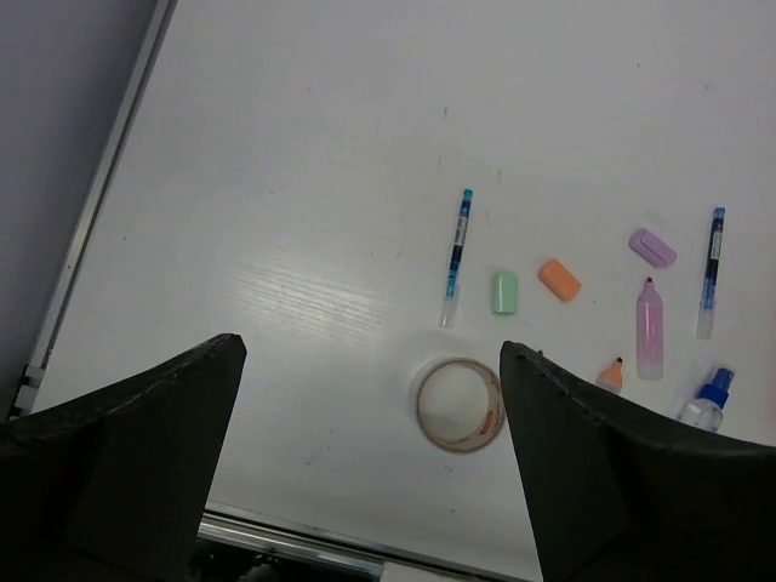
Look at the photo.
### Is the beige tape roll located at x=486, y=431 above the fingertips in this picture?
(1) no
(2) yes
1

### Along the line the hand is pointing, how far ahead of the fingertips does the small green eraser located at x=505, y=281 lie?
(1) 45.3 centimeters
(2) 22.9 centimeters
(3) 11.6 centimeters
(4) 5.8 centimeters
2

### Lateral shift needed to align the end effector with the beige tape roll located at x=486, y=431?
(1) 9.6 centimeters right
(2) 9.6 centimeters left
1

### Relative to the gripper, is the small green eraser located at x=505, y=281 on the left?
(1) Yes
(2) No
2

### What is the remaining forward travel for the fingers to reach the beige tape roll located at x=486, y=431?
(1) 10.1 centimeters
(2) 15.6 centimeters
1

